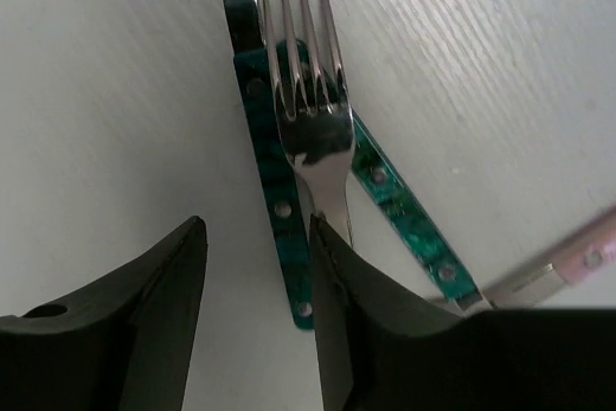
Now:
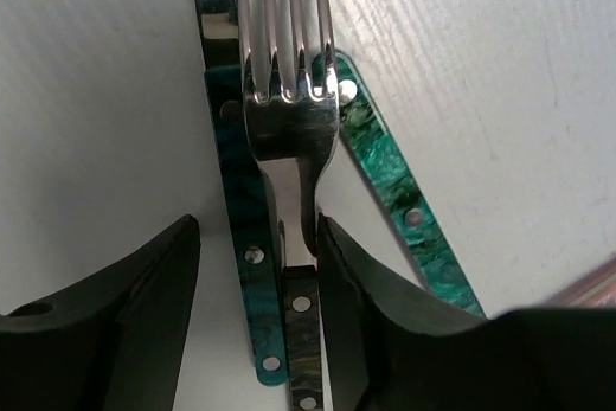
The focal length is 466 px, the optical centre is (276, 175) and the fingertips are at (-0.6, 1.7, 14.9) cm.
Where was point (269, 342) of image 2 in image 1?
[302, 289]
